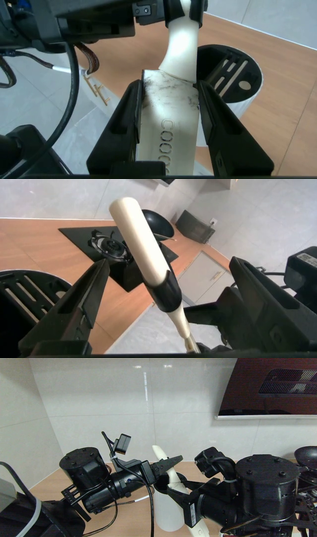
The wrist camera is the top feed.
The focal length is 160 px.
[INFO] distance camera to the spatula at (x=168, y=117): 134 millimeters
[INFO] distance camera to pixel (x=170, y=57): 152 millimeters
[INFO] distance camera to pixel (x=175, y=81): 148 millimeters
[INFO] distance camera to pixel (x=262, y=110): 460 millimeters
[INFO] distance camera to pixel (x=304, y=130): 418 millimeters
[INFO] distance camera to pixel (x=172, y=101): 139 millimeters
